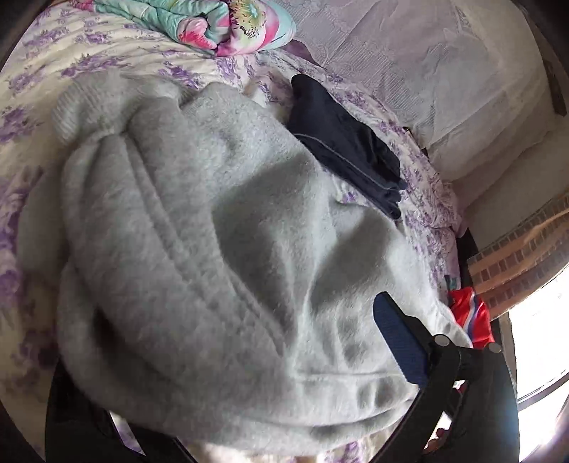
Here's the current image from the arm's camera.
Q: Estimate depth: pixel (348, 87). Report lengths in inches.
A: 19.8 in
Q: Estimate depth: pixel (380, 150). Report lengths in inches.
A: 15.1 in
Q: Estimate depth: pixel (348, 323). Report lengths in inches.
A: 5.1 in
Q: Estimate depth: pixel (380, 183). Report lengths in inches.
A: 12.7 in
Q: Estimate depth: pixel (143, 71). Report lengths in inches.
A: 4.8 in
